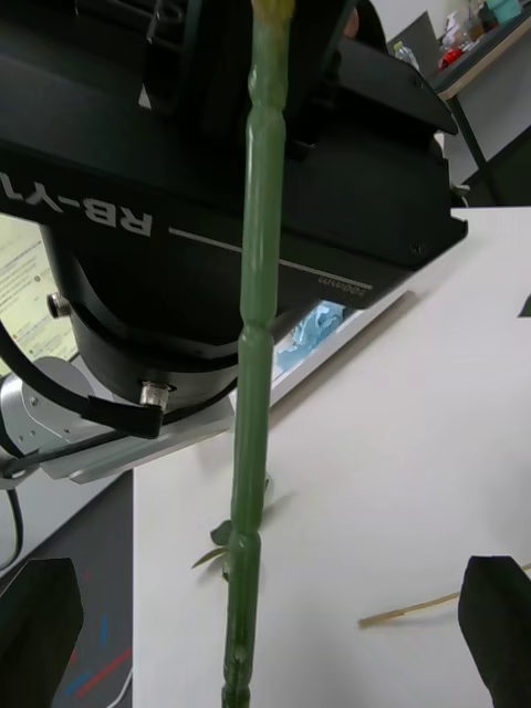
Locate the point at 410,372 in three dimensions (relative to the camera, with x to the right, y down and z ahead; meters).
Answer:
(0.174, 0.019, 0.501)

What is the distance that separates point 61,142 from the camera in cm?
7.8

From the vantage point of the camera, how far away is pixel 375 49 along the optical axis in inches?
4.35

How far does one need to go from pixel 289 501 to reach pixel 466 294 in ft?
1.097

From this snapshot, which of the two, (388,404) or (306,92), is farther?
(388,404)

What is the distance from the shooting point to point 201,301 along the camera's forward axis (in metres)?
0.119

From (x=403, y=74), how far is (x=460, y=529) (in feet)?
1.060

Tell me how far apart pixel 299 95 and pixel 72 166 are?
1.73 inches

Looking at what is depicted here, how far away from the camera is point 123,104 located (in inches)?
3.30

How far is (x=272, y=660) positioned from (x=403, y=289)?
472 millimetres

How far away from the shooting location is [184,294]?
117 mm

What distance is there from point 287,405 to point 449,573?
0.334 meters

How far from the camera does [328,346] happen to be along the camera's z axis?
59.6 centimetres

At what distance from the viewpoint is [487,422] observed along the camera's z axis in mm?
385

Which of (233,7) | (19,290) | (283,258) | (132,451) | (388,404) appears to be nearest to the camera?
(233,7)

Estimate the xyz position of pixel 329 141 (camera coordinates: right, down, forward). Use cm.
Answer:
(1.6, -4.8, 9.7)

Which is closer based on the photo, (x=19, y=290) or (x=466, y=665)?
(x=466, y=665)

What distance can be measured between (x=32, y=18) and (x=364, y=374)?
1.686 ft

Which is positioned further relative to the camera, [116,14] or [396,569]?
[396,569]

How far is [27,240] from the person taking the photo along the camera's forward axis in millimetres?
1808

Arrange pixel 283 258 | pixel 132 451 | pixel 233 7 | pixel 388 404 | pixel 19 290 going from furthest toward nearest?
pixel 19 290
pixel 388 404
pixel 132 451
pixel 283 258
pixel 233 7

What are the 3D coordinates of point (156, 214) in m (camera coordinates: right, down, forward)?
(-0.021, -0.029, 0.088)

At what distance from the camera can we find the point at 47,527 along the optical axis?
8.588 feet
